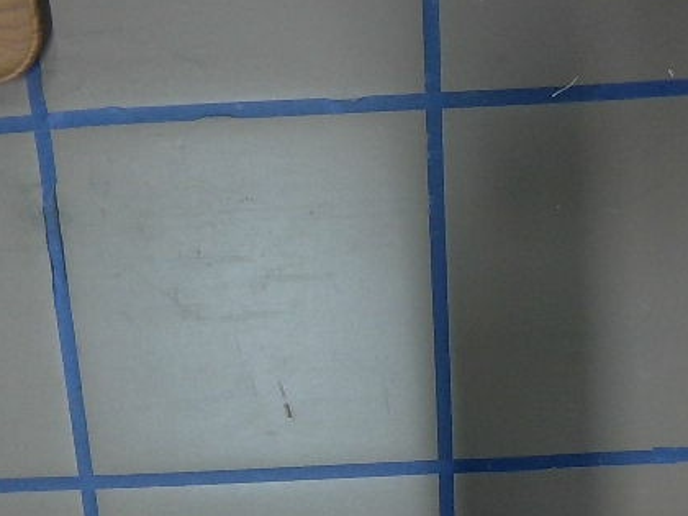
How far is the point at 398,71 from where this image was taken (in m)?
0.46

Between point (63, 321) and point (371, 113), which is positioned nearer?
point (371, 113)

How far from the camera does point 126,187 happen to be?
19.00 inches

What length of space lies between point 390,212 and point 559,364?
5.83 inches

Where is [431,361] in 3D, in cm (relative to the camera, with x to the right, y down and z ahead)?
(5.7, 6.7, 48.9)

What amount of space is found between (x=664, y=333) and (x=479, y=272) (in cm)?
12.7

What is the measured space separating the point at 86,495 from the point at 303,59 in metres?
0.32

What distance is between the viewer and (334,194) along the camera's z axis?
0.47 metres

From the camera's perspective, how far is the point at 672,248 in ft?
1.53

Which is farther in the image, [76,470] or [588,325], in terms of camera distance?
[76,470]

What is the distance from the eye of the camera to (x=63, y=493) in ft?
1.71

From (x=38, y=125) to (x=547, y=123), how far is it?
1.025ft

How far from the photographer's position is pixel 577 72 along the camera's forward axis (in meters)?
0.45

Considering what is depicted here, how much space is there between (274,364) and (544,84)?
0.24m

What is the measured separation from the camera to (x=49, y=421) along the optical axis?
20.23 inches

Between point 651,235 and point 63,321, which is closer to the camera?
point 651,235

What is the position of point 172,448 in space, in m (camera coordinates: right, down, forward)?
(-0.114, 0.127, 0.512)

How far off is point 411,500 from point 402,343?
11.0cm

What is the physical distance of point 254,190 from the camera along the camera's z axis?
0.48m

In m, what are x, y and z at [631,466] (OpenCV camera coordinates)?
(0.192, 0.139, 0.492)

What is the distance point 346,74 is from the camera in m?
0.46
